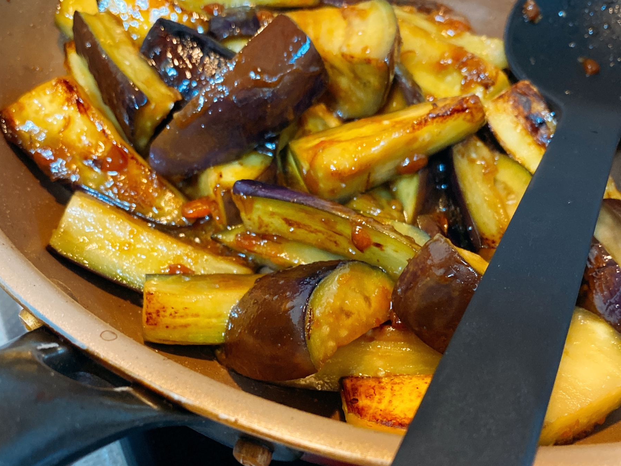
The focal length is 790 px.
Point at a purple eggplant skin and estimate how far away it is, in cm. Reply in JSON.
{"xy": [243, 102], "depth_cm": 24.3}
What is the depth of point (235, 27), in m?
0.280
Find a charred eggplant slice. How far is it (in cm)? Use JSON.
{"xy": [128, 245], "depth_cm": 23.9}
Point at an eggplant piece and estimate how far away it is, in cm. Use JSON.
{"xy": [381, 146], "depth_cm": 24.6}
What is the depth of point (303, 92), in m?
0.248
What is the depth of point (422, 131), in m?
0.248
